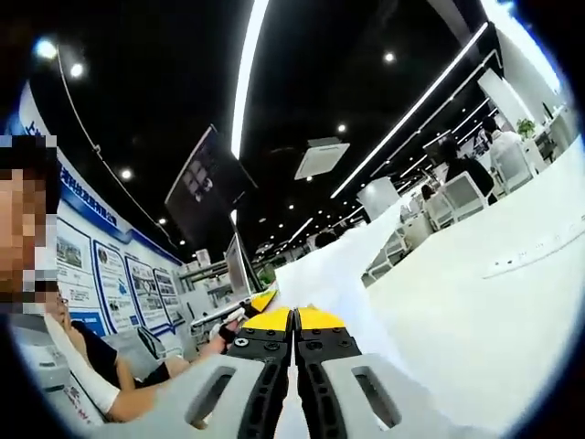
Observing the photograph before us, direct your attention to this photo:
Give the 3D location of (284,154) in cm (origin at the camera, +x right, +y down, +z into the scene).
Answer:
(-15.1, -124.6, 337.6)

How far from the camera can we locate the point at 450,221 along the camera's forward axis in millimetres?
2471

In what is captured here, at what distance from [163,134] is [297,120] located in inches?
78.24

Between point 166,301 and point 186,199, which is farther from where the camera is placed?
point 166,301

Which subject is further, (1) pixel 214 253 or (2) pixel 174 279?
(1) pixel 214 253

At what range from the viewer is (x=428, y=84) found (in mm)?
2358

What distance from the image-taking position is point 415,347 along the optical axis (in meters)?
0.182

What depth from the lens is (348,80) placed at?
84.95 inches

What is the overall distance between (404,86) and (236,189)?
11.977 ft

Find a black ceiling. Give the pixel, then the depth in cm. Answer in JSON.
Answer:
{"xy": [366, 82], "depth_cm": 224.7}

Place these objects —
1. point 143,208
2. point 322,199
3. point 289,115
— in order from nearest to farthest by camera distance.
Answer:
point 289,115
point 143,208
point 322,199

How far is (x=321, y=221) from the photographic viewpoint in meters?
5.697

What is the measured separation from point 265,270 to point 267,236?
42.22 inches

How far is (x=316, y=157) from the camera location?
10.984 feet

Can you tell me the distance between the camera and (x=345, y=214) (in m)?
5.702

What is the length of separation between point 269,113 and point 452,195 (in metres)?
2.532

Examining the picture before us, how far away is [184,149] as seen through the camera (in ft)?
7.582

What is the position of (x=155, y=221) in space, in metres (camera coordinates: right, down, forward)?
(-3.038, -0.007, 3.485)
